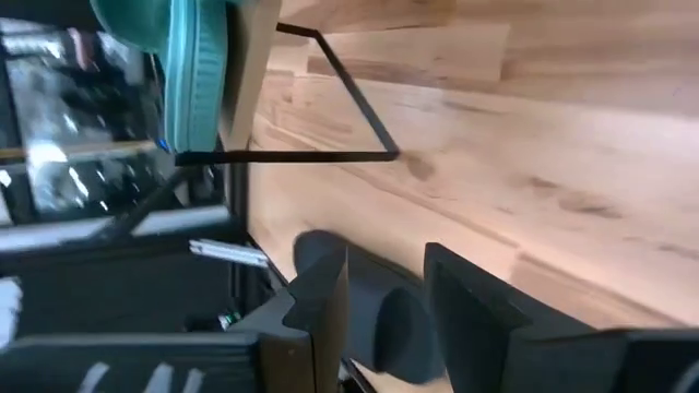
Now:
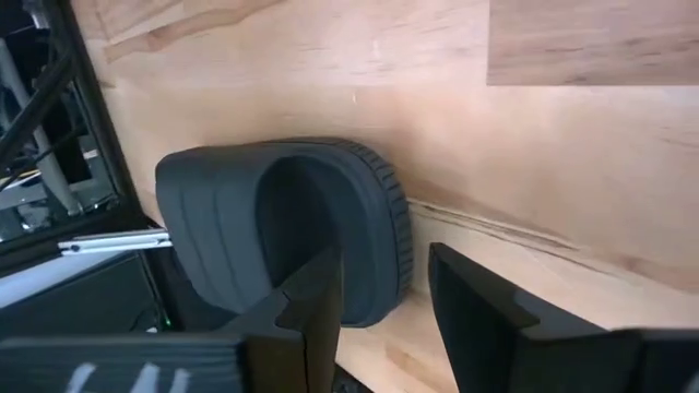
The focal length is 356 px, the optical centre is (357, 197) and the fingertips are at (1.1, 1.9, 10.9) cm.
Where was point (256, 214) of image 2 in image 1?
[377, 318]
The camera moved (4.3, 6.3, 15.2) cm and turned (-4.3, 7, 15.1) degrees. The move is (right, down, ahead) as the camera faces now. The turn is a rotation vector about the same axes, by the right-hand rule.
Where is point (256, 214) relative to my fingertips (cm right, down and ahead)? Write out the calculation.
Same point in image 1: (377, 318)
Lens distortion: small
With the camera's turn undone = (377, 318) rotated by (4.3, -7, -15.1) degrees = (361, 285)
Parallax in x = 361 - 256 = 105 px
Pixels from centre = 361 - 357 = 4 px
Depth = (focal length * move right - pixels from centre * move ahead) / parallax = (356 * 4.3 - 4 * 15.2) / 105 = (1530.8 - 60.8) / 105 = 1470 / 105 = 14.0 cm
Right of the camera = (x - centre x) * depth / focal length = (256 - 357) * 14.0 / 356 = -4.0 cm
Down from the camera = (y - centre y) * depth / focal length = (214 - 197) * 14.0 / 356 = 0.7 cm
Offset = (right, down, depth) - fingertips = (-4.0, 0.7, 14.0) - (1.1, 1.9, 10.9) = (-5.1, -1.2, 3.1) cm
If I closed now, would that point be between the fingertips? no
